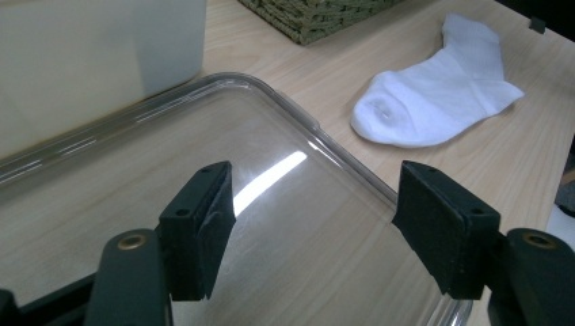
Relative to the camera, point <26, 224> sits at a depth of 13.0 cm.
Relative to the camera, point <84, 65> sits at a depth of 13.8 cm.
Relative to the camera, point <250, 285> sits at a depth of 13.5 cm.
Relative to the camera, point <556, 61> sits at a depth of 36.5 cm.
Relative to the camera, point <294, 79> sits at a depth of 23.3 cm.
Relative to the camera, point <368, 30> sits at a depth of 30.5 cm.
